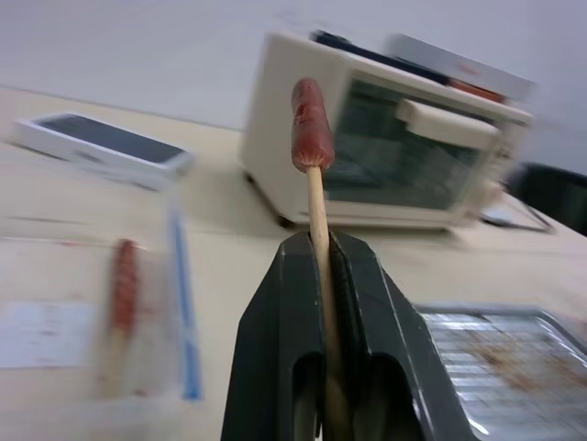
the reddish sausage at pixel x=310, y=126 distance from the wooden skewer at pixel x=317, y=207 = 3.8 cm
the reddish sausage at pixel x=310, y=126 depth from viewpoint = 12.6 cm
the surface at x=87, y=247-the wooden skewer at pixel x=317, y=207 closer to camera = the wooden skewer at pixel x=317, y=207
